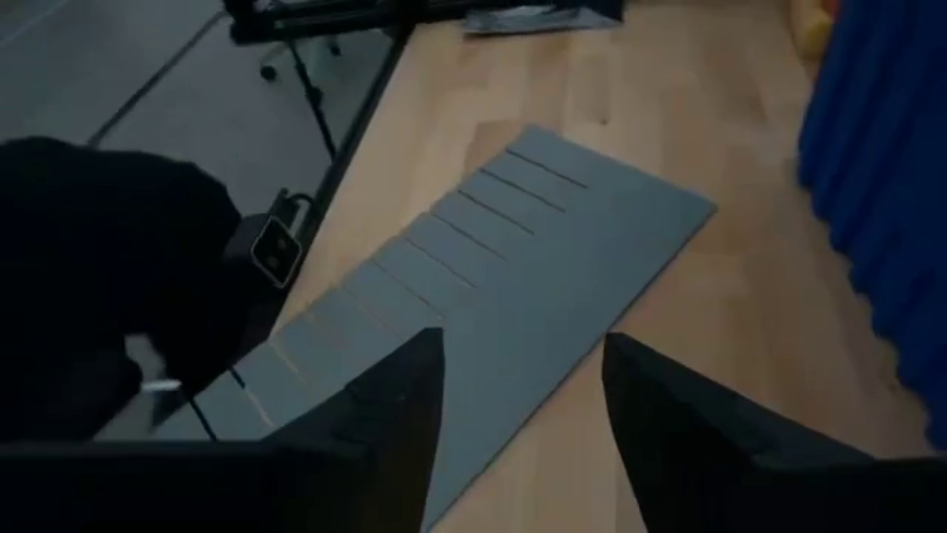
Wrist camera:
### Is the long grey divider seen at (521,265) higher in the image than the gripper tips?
Yes.

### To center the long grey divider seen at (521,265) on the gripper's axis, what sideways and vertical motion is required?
Right by 2.3cm, down by 6.7cm.

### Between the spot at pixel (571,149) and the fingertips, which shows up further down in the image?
The fingertips.

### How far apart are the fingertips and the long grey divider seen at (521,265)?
Roughly 24.7cm.

